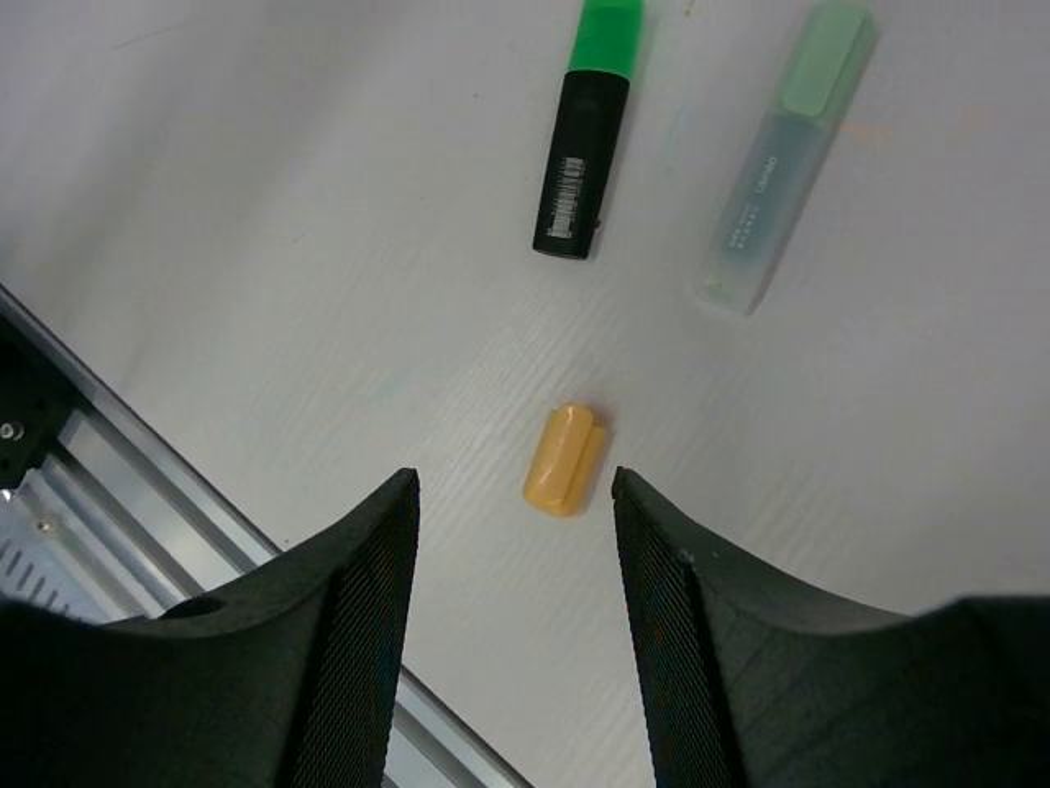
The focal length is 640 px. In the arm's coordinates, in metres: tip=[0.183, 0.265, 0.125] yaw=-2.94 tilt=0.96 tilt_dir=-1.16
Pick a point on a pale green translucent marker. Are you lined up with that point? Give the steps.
Pale green translucent marker: pixel (837, 45)
Where the gripper would land if it went straight down: (594, 466)
Offset right in the picture ~ 0.092 m
Offset up in the picture ~ 0.151 m
Picture right, in the arm's axes = (cos(yaw), sin(yaw)) = (cos(-2.94), sin(-2.94)) = (-0.980, -0.200)
Picture up, in the arm's axes = (-sin(yaw), cos(yaw)) = (0.200, -0.980)
Move = offset right * picture right + offset up * picture up = 0.092 * (-0.980, -0.200) + 0.151 * (0.200, -0.980) = (-0.060, -0.166) m
Target = tip + move = (0.183, 0.265) + (-0.060, -0.166) = (0.123, 0.099) m
Distance to move = sqrt((-0.060)**2 + (-0.166)**2) = 0.177 m
Lined up (within 0.02 m)? 0.177 >= 0.02, so no
